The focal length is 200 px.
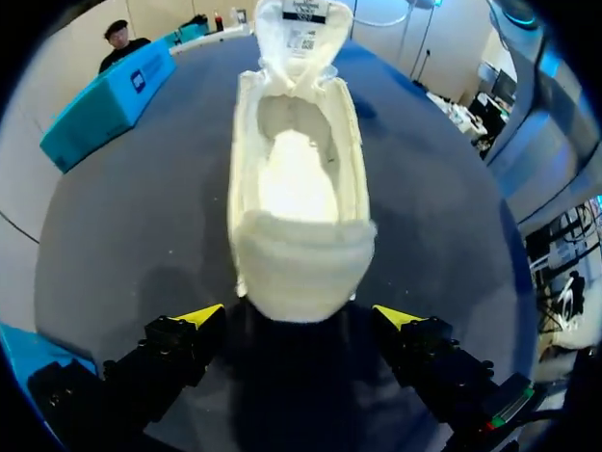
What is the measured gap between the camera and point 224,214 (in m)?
0.187

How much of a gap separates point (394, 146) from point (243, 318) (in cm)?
26.2

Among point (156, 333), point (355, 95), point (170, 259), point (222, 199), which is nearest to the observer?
point (156, 333)

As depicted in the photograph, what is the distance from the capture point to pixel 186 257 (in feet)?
0.546

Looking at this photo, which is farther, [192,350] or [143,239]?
[143,239]

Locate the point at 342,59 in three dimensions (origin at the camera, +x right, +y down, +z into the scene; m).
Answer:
(0.108, -0.435, 0.391)

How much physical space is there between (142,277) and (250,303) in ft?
0.396

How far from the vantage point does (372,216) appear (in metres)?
0.189

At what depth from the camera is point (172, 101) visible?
296 millimetres

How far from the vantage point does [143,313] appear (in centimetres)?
14.0

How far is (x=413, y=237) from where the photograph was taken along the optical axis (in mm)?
181

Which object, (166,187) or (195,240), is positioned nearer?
(195,240)

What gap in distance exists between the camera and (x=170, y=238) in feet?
0.571

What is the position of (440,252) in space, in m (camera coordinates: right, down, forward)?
(0.145, 0.026, 0.175)

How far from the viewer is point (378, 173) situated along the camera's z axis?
8.37 inches

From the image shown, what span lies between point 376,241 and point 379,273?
3.0cm

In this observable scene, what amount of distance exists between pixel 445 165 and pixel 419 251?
0.155 metres

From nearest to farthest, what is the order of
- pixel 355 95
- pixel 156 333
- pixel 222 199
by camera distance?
1. pixel 156 333
2. pixel 222 199
3. pixel 355 95

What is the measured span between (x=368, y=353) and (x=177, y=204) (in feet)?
0.767

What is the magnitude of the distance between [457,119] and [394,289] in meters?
2.199

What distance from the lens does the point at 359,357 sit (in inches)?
5.33

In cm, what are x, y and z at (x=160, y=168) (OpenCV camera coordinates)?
(-18.5, -7.8, 21.4)

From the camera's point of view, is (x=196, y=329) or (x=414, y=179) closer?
(x=196, y=329)
